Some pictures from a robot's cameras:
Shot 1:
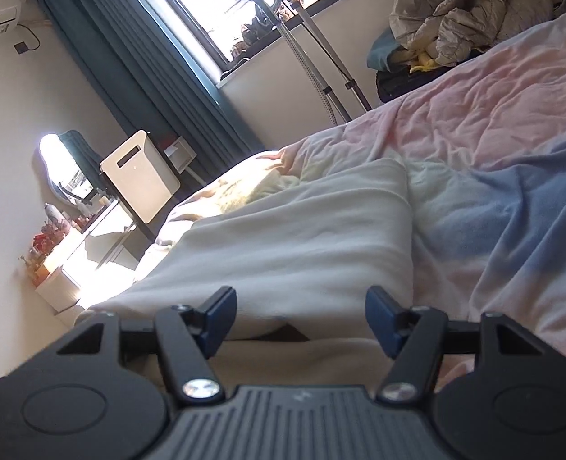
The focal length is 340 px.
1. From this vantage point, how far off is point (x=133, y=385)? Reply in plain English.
I'd say 0.2 feet.
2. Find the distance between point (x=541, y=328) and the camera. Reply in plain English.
About 0.5 feet from the camera.
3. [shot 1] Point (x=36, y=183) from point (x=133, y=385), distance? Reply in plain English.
It comes to 6.0 feet.
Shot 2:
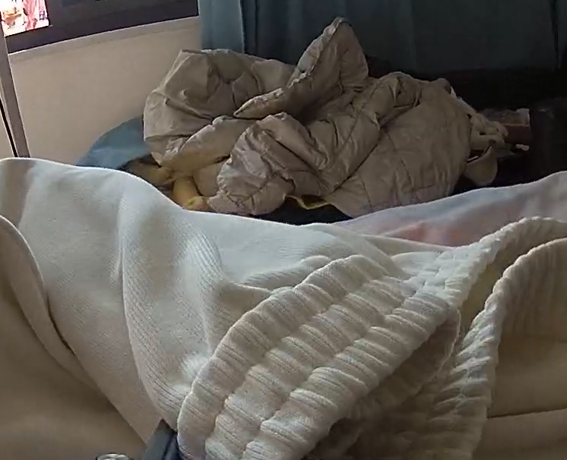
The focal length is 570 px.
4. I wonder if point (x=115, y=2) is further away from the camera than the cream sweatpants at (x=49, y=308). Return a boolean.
true
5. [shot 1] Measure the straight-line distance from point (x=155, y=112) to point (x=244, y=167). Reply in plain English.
5.1 feet
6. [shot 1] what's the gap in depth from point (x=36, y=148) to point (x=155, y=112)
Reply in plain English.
Around 1.5 feet deeper.
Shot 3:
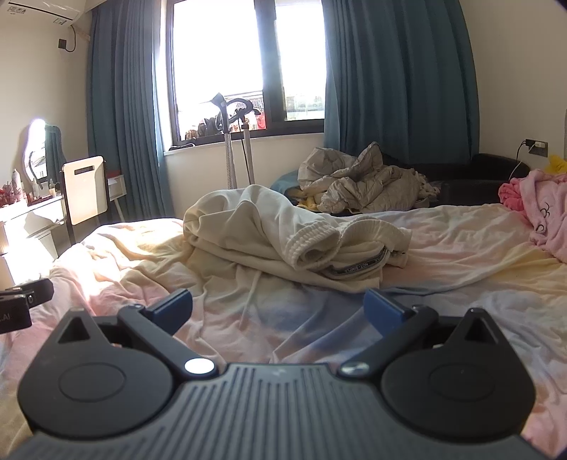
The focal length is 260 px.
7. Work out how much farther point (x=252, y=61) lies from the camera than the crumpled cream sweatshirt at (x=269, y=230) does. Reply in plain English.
Something like 3.9 feet.
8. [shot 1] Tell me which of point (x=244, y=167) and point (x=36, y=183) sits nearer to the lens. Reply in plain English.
It looks like point (x=244, y=167) is nearer.
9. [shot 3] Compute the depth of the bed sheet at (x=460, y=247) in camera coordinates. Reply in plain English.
Approximately 1.6 feet.
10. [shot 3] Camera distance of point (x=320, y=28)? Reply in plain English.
About 5.1 feet.
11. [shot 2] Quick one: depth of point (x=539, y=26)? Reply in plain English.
I'd estimate 5.5 feet.
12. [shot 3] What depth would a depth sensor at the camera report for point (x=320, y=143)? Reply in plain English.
The camera is 5.7 feet from point (x=320, y=143).
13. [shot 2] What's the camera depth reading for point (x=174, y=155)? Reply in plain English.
I'd estimate 3.6 feet.
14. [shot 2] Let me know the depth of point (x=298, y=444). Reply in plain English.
Close to 0.4 feet.
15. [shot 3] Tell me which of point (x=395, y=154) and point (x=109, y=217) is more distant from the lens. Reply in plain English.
Point (x=395, y=154), it's more distant.
